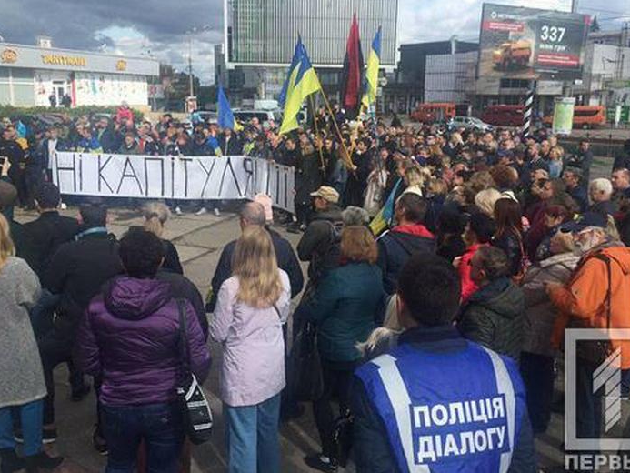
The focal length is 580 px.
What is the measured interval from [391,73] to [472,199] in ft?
249

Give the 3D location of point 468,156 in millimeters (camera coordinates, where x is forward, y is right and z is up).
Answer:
(10975, 2912, 1511)

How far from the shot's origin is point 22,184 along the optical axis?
39.3 ft

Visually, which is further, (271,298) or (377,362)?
(271,298)

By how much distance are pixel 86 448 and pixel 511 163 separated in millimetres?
7848

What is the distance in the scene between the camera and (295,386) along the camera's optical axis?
4.13m

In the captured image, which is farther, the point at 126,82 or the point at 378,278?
the point at 126,82

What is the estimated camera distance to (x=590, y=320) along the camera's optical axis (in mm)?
3679

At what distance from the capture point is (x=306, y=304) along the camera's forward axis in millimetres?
3737

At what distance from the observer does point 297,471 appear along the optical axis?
3998mm

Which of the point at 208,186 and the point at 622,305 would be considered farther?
the point at 208,186

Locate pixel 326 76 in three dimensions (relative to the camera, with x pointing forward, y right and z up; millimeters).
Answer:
(67404, 1383, 18754)

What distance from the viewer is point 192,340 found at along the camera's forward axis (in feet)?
9.59

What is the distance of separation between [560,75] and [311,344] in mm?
50026

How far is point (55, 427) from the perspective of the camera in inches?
168

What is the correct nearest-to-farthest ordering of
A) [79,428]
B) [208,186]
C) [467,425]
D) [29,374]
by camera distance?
1. [467,425]
2. [29,374]
3. [79,428]
4. [208,186]

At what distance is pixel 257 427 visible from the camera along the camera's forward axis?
3388 mm

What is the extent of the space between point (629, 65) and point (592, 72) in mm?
10803

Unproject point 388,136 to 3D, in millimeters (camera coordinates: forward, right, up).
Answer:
(14258, 1819, 2464)

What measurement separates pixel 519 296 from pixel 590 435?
147 centimetres

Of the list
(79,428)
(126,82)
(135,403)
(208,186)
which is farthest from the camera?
(126,82)

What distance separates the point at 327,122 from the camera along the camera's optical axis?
585 inches

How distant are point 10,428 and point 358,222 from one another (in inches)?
112
